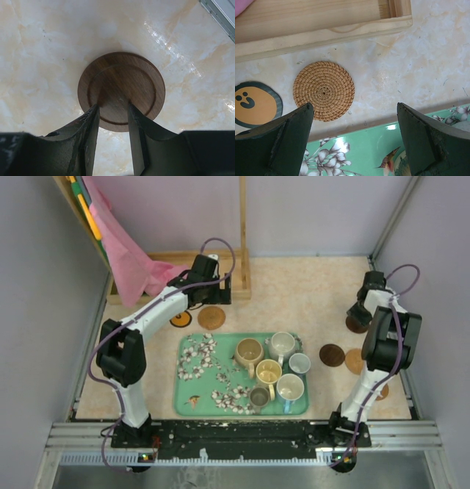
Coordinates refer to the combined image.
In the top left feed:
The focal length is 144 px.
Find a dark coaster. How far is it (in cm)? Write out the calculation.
Pixel: (121, 84)
Endpoints: (81, 108), (160, 73)
Size in the image = √((160 - 81)² + (108 - 73)²) = 86 px
True size ≈ 8.9 cm
Depth = focal length · true size / size in the image = 144 · 8.9 / 86 = 14.9 cm
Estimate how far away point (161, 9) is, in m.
0.121
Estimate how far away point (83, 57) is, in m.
0.141
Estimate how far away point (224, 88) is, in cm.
14.6
